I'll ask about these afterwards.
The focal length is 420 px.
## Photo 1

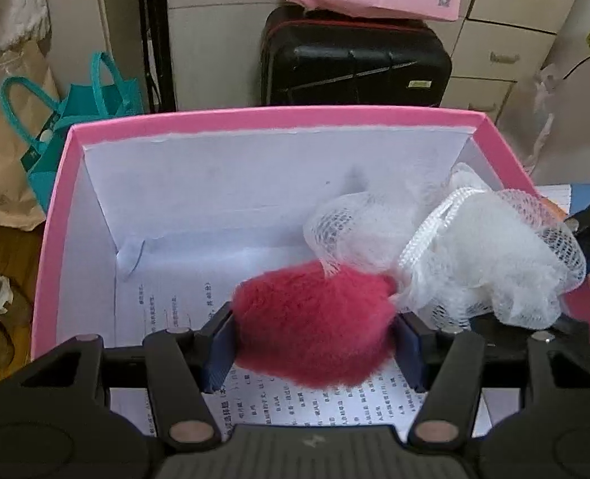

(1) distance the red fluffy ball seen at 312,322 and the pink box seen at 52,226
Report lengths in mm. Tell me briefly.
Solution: Best guess: 96 millimetres.
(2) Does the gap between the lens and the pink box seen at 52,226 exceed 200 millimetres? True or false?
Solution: False
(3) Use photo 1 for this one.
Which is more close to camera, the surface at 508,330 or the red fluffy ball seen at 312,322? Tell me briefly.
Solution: The surface at 508,330, by the look of it.
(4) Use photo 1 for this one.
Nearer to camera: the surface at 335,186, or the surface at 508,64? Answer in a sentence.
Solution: The surface at 335,186 is nearer.
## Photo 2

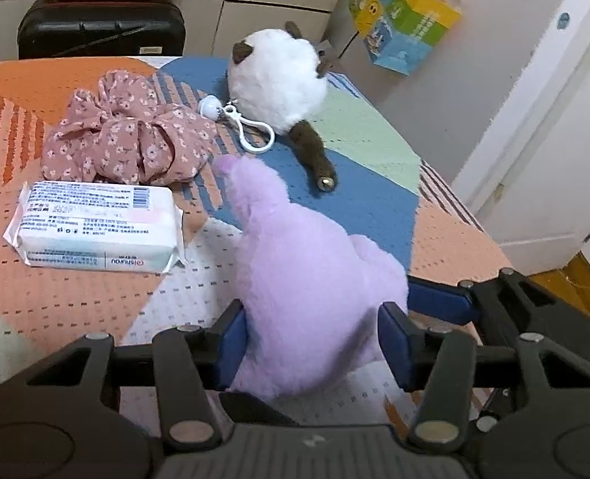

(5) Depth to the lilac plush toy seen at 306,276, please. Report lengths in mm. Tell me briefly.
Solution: Roughly 143 millimetres from the viewpoint.
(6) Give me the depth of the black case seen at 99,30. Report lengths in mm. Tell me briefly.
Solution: 652 millimetres, roughly.
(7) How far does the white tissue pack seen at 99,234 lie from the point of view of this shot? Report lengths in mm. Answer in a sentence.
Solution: The white tissue pack seen at 99,234 sits about 178 millimetres away.
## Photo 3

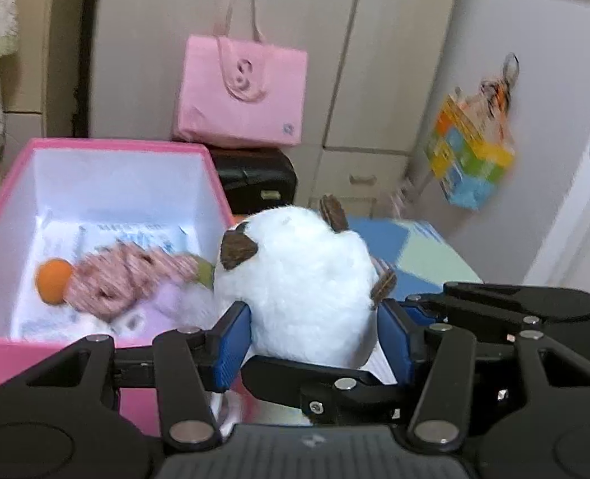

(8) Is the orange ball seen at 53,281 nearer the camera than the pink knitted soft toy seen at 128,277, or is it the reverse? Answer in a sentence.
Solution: That would be the pink knitted soft toy.
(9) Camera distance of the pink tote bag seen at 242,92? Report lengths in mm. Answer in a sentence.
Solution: It's 976 millimetres away.
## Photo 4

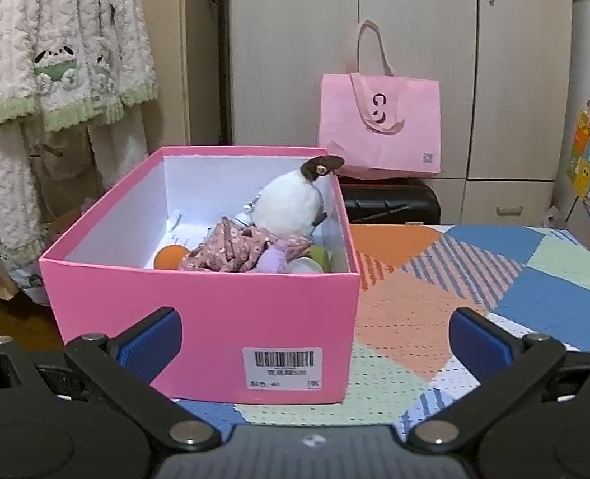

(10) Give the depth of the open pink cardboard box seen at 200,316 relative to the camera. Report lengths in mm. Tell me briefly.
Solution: 238 millimetres.
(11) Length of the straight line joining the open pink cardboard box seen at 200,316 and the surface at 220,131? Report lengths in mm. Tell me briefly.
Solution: Estimated: 1255 millimetres.
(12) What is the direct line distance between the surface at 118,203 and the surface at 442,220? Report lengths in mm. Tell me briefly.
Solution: Just about 1089 millimetres.
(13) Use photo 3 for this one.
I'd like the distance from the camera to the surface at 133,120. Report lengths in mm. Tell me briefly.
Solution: Roughly 1033 millimetres.
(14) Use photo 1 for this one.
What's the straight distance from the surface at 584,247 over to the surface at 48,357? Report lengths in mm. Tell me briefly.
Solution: About 167 millimetres.
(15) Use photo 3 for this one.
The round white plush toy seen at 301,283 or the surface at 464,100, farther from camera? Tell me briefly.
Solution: The surface at 464,100.
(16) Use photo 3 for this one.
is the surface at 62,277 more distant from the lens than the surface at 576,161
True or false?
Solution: False
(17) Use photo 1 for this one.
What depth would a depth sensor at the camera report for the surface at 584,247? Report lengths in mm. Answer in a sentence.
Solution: That's 124 millimetres.
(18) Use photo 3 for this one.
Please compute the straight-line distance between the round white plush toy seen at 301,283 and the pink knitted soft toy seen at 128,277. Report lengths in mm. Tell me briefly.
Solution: ~184 millimetres
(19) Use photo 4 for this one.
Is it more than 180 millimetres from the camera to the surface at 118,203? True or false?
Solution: True
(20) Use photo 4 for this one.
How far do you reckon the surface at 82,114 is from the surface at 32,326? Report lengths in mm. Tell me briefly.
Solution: Around 869 millimetres, point to point.
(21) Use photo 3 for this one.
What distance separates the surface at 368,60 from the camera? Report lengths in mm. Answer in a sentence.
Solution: I'd estimate 1142 millimetres.
